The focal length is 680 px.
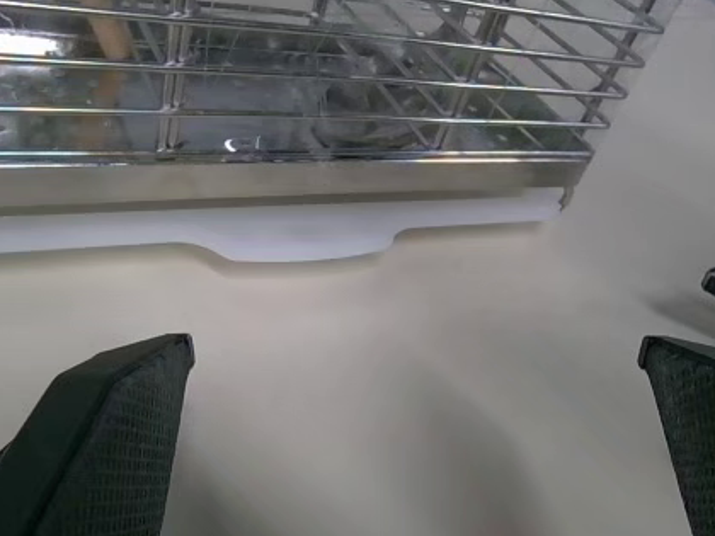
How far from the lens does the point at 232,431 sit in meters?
0.135

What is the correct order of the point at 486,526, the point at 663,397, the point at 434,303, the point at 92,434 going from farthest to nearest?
the point at 434,303 > the point at 486,526 > the point at 663,397 > the point at 92,434

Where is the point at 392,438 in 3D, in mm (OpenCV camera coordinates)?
(8, 37, 145)

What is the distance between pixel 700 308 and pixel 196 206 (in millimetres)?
164

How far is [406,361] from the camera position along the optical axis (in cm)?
16.5

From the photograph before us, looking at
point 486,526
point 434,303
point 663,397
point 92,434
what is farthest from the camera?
point 434,303

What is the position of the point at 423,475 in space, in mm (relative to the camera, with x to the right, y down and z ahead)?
(14, 44, 139)

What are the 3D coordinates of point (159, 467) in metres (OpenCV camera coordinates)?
(-0.026, 0.026, 0.086)

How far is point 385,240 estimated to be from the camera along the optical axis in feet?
0.615

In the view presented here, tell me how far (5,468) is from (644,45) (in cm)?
19.2

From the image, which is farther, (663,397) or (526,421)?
(526,421)

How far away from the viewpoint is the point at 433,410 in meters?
0.154

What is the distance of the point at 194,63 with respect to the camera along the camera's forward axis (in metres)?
0.156

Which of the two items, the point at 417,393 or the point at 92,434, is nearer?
the point at 92,434

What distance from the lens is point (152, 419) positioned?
0.084 meters

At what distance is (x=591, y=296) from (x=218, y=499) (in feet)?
0.446

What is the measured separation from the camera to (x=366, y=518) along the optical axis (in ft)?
0.419

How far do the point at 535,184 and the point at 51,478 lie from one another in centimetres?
16.8

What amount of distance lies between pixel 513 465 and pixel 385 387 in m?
0.034

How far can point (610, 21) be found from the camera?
18.8 cm

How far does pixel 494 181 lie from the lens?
19.3 centimetres

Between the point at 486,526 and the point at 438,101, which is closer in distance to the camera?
the point at 486,526

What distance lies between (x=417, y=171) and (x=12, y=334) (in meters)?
0.104
